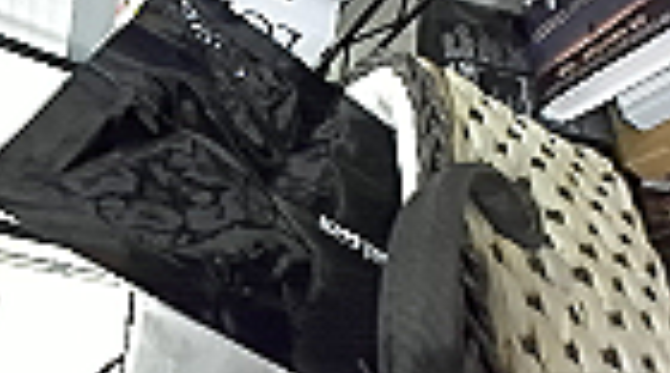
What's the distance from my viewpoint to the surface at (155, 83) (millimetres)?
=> 193
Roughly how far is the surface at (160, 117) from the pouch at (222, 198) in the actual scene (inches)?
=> 1.9
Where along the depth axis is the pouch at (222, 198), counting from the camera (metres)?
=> 0.191
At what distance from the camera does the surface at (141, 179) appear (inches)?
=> 6.9
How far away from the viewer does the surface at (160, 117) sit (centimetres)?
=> 18.9
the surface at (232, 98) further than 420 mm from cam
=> no
